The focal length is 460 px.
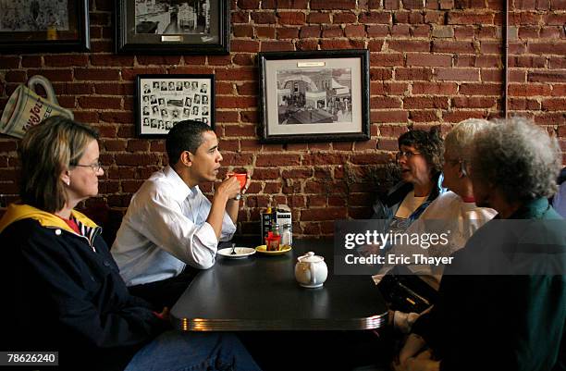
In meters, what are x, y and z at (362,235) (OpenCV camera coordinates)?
(0.44, 0.27, 2.53)

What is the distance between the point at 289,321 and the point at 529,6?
237cm

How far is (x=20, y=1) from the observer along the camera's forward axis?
8.46 feet

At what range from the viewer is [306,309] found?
1368 mm

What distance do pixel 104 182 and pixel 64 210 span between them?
48.9 inches

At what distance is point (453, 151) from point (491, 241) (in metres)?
0.54

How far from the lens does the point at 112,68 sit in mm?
2627

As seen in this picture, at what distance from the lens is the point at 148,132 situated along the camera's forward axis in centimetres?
263

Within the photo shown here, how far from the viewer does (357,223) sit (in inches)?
106

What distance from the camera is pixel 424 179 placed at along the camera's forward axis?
233 centimetres

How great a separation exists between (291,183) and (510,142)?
1618mm

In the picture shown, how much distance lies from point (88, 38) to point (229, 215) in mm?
1275

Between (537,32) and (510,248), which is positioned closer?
(510,248)

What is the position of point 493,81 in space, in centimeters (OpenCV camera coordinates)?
(121, -60, 265)

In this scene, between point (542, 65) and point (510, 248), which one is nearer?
point (510, 248)

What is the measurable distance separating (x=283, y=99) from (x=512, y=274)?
1801 mm

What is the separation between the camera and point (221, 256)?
2.04 m

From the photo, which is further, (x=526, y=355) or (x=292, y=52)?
(x=292, y=52)

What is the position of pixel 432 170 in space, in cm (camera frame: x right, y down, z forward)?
(76, -7, 234)

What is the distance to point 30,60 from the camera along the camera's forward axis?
2.62 m

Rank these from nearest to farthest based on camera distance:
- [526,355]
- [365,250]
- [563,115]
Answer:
1. [526,355]
2. [365,250]
3. [563,115]

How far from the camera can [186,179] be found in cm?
222

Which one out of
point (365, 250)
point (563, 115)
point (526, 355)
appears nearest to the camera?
point (526, 355)
